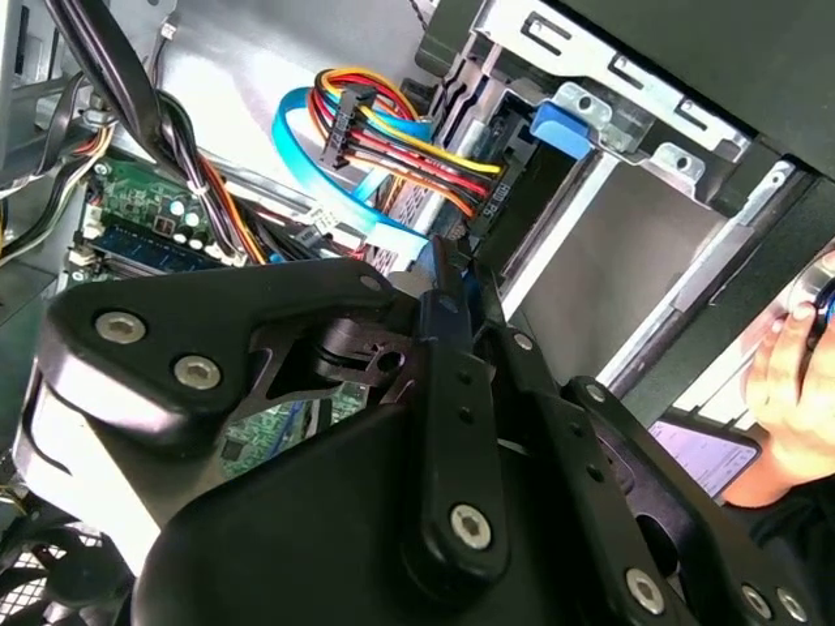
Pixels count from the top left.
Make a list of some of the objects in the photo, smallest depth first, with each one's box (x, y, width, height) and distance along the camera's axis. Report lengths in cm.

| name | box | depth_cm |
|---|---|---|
| metal drive bracket | [474, 0, 276, 162] | 12.2 |
| multicolored power cable | [308, 68, 193, 150] | 14.8 |
| black cable bundle | [46, 0, 190, 256] | 15.7 |
| black cable bundle | [34, 72, 51, 104] | 20.3 |
| blue flat cable | [351, 168, 39, 35] | 24.7 |
| black cable bundle | [239, 200, 81, 61] | 25.2 |
| black cable bundle | [0, 159, 86, 99] | 28.7 |
| green circuit board | [94, 158, 116, 81] | 28.8 |
| black cooling fan | [0, 516, 133, 110] | 30.4 |
| green circuit board | [222, 383, 143, 96] | 38.9 |
| smartphone | [650, 411, 112, 87] | 43.2 |

